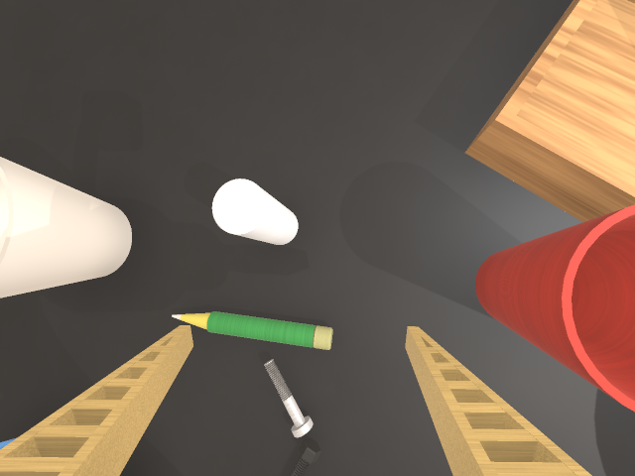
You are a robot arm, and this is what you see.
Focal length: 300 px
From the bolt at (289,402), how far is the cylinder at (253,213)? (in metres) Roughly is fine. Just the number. 0.14
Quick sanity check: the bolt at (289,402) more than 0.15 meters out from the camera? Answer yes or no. Yes
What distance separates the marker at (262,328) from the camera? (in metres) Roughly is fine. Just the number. 0.21
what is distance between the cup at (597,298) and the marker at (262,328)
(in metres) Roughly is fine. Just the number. 0.20
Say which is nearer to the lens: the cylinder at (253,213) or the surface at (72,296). cylinder at (253,213)
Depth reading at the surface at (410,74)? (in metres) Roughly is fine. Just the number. 0.23
